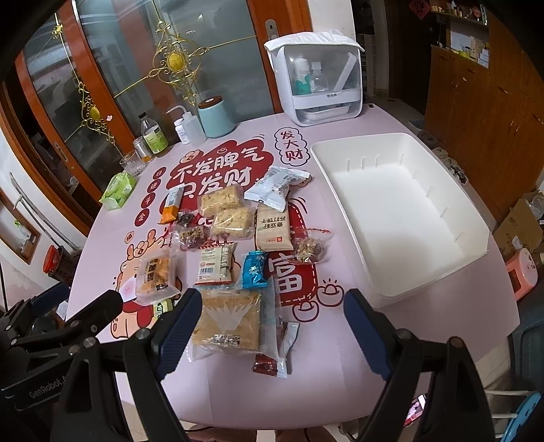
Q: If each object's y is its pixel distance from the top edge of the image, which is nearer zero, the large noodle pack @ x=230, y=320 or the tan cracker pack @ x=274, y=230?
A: the tan cracker pack
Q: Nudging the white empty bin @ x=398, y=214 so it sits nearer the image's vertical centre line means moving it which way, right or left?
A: left
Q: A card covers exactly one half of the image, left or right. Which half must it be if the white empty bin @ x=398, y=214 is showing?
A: left
